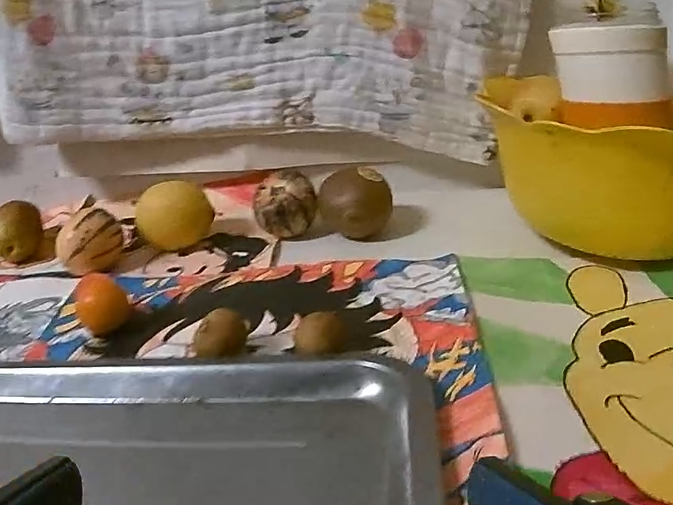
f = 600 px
Looking at the small brown round fruit near 354,197, how wide is it?
(A) 1.2 inches
(B) 2.1 inches
Answer: B
Could you check which is nearer to the camera, the metal tray near 256,490 or the small brown round fruit near 354,197?
(A) the small brown round fruit
(B) the metal tray
Answer: B
What's the straight distance from the small brown round fruit near 354,197 over to the metal tray near 256,490?
(A) 30.1 inches
(B) 9.9 inches
(C) 52.5 inches
(D) 17.3 inches
Answer: B
